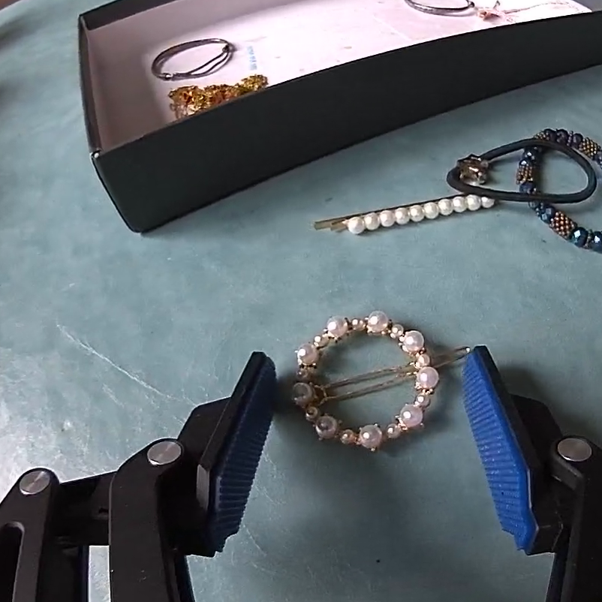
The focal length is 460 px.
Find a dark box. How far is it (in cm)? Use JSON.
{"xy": [353, 63], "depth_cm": 15.9}
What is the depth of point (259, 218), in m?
0.166
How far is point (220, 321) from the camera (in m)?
0.139
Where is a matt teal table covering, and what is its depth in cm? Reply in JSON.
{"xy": [369, 594], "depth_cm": 9.0}
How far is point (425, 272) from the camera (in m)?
0.152
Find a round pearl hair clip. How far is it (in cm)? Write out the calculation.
Location: (311, 395)
Edge pixels: (297, 349), (426, 410)
Span in the image = sqrt((426 - 297)**2 + (410 - 349)**2) = 143 px
True span ~ 4.0 cm
Distance = focal length * true span / span in the image = 460 * 4.0 / 143 = 12.9 cm
